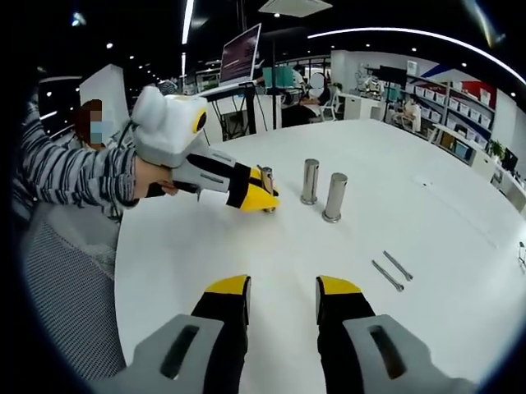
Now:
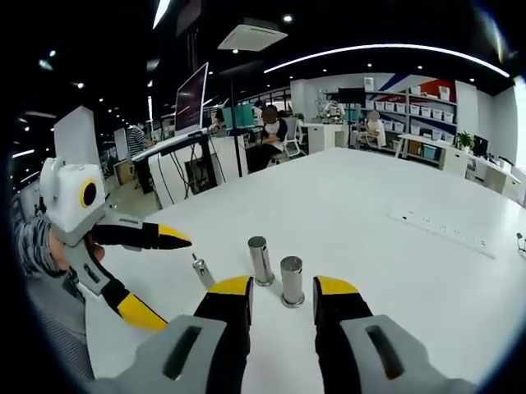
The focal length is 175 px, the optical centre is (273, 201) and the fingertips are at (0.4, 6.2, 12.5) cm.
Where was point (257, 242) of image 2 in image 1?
[312, 161]
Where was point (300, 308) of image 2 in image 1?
[337, 224]
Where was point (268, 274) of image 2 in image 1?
[313, 195]
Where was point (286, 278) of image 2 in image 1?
[332, 191]
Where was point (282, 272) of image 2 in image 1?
[331, 184]
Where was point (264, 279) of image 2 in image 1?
[309, 198]
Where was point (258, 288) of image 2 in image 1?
[303, 206]
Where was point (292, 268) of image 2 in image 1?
[341, 179]
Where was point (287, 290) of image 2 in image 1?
[328, 208]
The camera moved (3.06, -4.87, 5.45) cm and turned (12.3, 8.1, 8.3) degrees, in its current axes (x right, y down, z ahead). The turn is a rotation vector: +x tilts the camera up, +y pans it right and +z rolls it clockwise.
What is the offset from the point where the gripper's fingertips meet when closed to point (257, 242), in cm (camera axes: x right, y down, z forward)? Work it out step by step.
Same point in image 1: (312, 161)
Lens distortion: small
Without the rotation = (312, 161) rotated by (-12.3, -8.1, -8.3) degrees = (283, 196)
Parallax in y = 196 - 242 = -46 px
Pixels from centre = 196 - 201 = -5 px
Depth = (focal length * move down - pixels from centre * move ahead) / parallax = (175 * (-4.87) - (-5) * 5.45) / (-46) = (-852.25 - (-27.25)) / (-46) = -825 / (-46) = 17.9 cm
Right of the camera ~ -1.7 cm
Down from the camera ~ 4.4 cm
Offset = (right, down, depth) - fingertips = (-1.7, 4.4, 17.9) - (0.4, 6.2, 12.5) = (-2.1, -1.8, 5.4) cm
Between the fingers? no
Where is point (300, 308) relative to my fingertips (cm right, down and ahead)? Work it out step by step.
Same point in image 1: (337, 224)
Lens distortion: too large to triangulate
Depth ~ 16.2 cm
Right of the camera ~ 2.9 cm
Down from the camera ~ 11.6 cm
Offset = (right, down, depth) - fingertips = (2.9, 11.6, 16.2) - (0.4, 6.2, 12.5) = (2.5, 5.4, 3.7) cm
Between the fingers? no
